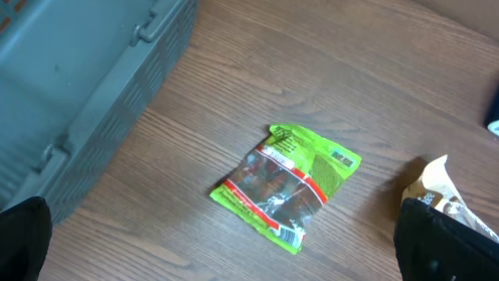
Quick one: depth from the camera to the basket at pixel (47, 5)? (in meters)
0.508m.
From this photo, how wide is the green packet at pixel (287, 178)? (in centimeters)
12.3cm.
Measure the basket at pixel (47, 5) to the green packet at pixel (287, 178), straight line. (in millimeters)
446mm.
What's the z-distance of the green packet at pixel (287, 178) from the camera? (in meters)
0.444m.
